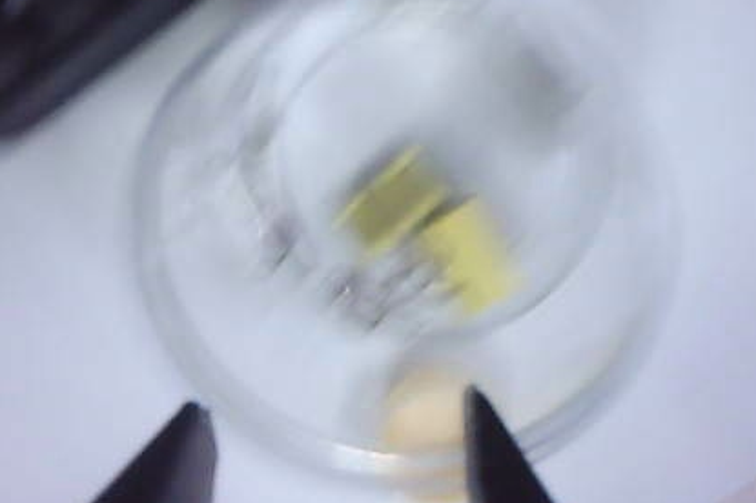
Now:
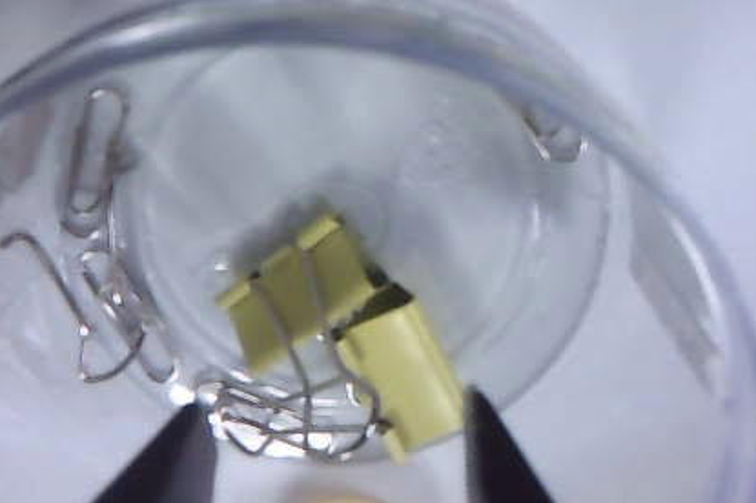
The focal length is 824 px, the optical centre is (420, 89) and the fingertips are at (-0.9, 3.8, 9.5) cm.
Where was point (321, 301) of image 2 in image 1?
[415, 199]
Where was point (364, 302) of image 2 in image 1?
[444, 198]
